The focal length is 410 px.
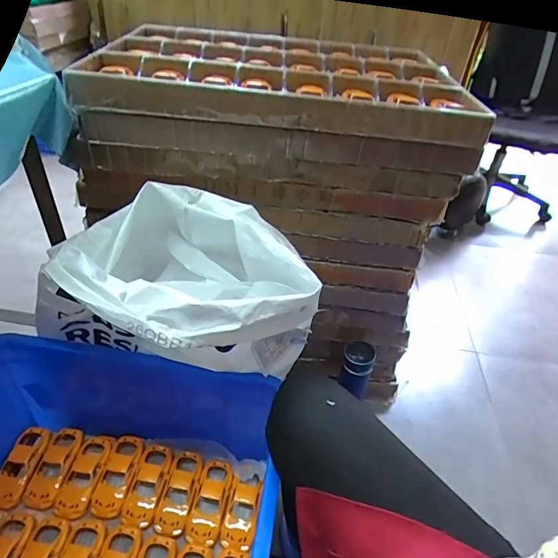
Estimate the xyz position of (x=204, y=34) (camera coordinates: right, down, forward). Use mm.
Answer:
(-181, -592, 989)

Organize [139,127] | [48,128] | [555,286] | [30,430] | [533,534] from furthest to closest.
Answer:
[555,286] > [533,534] > [30,430] > [139,127] > [48,128]

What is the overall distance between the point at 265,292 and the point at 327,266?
0.861ft

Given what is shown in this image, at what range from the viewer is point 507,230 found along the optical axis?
6.398 feet

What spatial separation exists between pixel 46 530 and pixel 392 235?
751 mm

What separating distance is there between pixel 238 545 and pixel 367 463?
1.201ft

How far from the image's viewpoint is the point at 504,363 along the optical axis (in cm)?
116.2

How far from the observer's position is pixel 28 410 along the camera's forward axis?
0.746 m

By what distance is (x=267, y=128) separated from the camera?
634 mm

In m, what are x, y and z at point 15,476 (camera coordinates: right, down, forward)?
(-0.449, 0.337, 0.696)

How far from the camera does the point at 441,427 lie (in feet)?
3.241

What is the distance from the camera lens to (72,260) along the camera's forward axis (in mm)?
550

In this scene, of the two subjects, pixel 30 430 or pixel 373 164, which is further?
pixel 30 430

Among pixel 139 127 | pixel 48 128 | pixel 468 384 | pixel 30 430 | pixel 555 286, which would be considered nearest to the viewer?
pixel 48 128

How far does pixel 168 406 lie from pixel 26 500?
260mm

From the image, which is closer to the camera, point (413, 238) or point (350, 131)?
point (350, 131)

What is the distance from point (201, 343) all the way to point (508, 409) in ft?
3.034

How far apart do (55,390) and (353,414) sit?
1.804 feet

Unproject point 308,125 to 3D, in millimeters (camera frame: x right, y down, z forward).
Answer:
(47, -245, 650)

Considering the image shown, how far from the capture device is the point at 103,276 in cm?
55.1

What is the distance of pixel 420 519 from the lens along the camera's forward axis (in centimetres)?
37.1

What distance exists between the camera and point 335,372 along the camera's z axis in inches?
39.83

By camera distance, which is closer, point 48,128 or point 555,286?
point 48,128
